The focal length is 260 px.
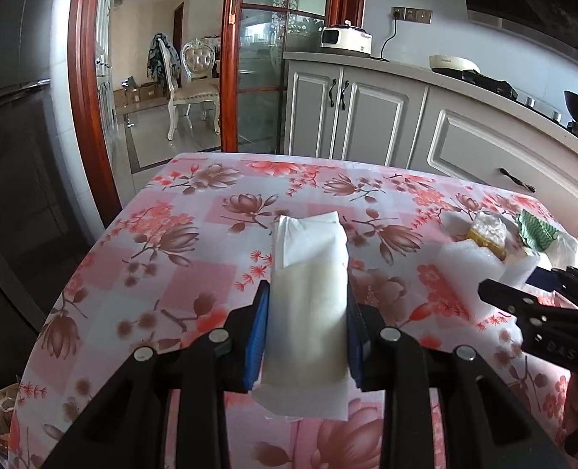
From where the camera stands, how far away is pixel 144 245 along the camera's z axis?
0.237 metres

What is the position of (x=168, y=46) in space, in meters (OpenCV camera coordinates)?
(-1.154, -1.717, 1.703)

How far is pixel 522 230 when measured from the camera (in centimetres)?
26.4

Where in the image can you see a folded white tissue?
[306,251]

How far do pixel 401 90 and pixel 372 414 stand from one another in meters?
0.899

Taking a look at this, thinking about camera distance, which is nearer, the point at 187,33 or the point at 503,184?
the point at 503,184

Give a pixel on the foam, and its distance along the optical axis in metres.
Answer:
[468, 267], 0.194 metres

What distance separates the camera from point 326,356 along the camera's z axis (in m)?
0.092

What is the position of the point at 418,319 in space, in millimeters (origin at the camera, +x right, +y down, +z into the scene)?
(105, 71, 183)

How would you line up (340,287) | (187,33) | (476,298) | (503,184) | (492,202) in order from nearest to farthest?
(340,287) → (476,298) → (492,202) → (503,184) → (187,33)

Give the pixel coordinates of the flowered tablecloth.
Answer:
(173,251)

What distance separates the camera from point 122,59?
3.208 metres

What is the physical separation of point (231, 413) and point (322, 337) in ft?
0.300

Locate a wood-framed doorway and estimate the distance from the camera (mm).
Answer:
(233,76), 1088 mm

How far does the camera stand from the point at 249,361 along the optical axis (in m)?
0.073

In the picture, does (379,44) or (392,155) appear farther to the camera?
(379,44)

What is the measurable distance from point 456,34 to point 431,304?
1.403 metres

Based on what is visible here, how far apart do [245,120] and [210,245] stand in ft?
4.316

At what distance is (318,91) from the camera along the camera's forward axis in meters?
1.018

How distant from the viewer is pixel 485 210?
12.83 inches

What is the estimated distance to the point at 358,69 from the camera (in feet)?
2.638
